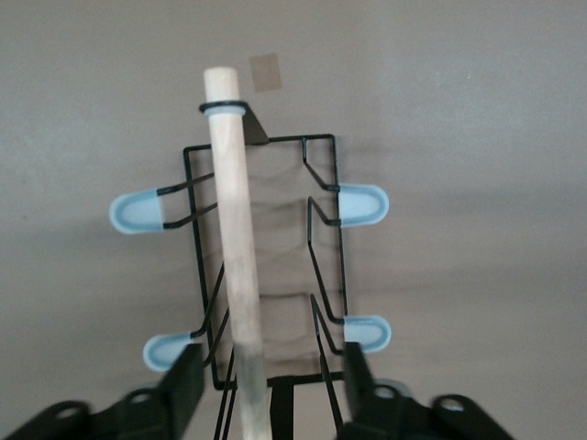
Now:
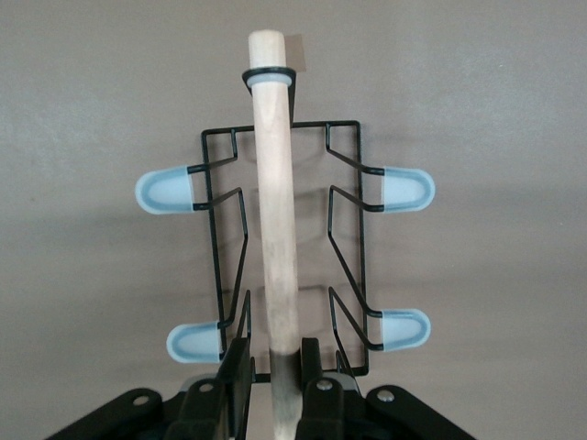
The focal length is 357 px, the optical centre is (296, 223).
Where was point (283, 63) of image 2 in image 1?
[236, 96]
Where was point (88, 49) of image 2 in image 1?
[74, 73]
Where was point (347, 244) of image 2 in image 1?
[327, 252]
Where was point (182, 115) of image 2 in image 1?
[165, 133]
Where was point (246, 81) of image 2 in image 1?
[203, 112]
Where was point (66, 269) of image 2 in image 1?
[58, 283]
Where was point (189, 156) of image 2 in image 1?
[173, 171]
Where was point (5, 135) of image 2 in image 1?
out of view
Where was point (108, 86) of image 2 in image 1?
[94, 108]
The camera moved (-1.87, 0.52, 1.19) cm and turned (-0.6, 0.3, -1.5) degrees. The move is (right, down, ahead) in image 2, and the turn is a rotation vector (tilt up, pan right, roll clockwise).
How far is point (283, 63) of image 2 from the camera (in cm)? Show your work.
Match in image 1: (236, 96)
Lens distortion: small
Without the rotation = (236, 96) rotated by (0.6, -0.3, 1.5) degrees = (237, 90)
Shift in x = 237 - 283 = -46 px
Pixels from centre = 237 - 296 = -59 px
Depth = (focal length * move right - pixels from centre * move ahead) / shift = (357 * (-1.87) - (-59) * 1.19) / (-46) = (-667.59 - (-70.21)) / (-46) = -597.38 / (-46) = 13.0 cm
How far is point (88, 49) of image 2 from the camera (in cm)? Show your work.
Match in image 1: (74, 73)
Lens distortion: small
Without the rotation = (74, 73) rotated by (0.6, -0.3, 1.5) degrees = (74, 62)
Shift in x = 74 - 88 = -14 px
Pixels from centre = 74 - 296 = -222 px
Depth = (focal length * move right - pixels from centre * move ahead) / shift = (357 * (-1.87) - (-222) * 1.19) / (-14) = (-667.59 - (-264.18)) / (-14) = -403.41 / (-14) = 28.8 cm
